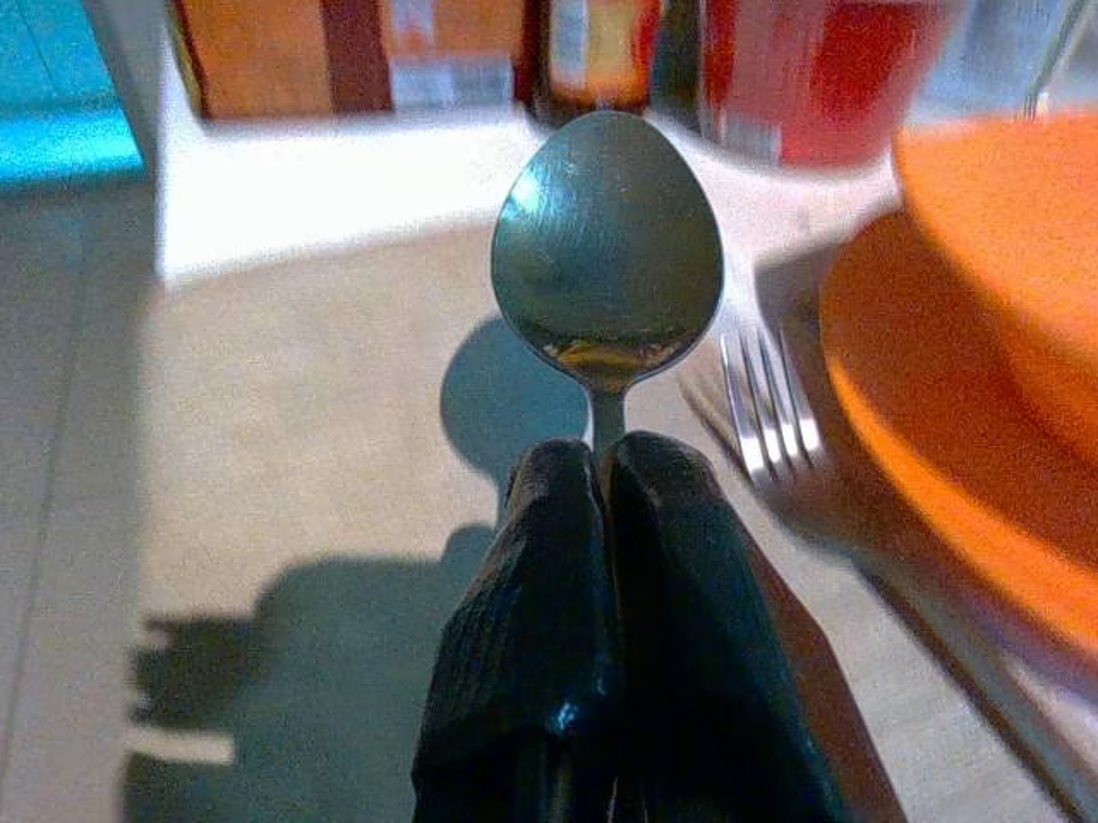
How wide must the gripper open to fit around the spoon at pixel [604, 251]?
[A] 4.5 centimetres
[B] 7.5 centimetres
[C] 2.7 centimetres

A

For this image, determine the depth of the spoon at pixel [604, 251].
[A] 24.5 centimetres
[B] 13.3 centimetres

B

